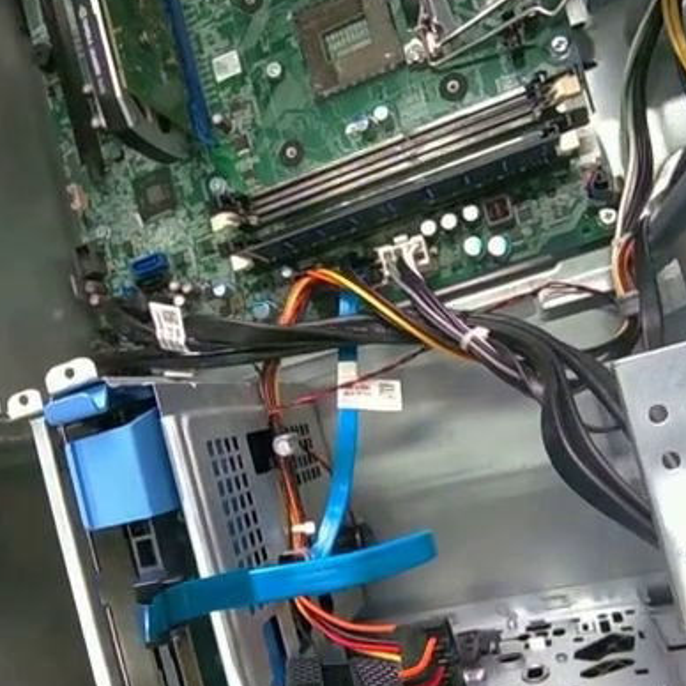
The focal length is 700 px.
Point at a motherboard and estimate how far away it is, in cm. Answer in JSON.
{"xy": [255, 137], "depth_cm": 32.6}
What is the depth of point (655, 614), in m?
0.27
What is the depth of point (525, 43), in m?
0.28
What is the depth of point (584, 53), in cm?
28.4
